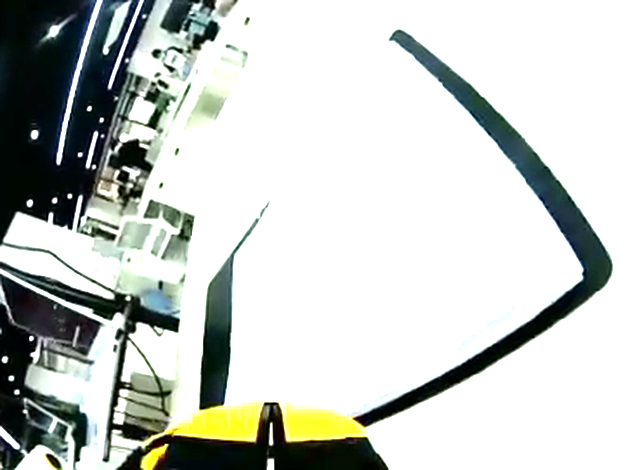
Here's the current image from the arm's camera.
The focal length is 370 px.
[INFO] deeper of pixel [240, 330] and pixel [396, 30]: Pixel [240, 330]
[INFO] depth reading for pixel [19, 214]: 387.8 centimetres
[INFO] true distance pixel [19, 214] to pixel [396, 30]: 542.9 centimetres
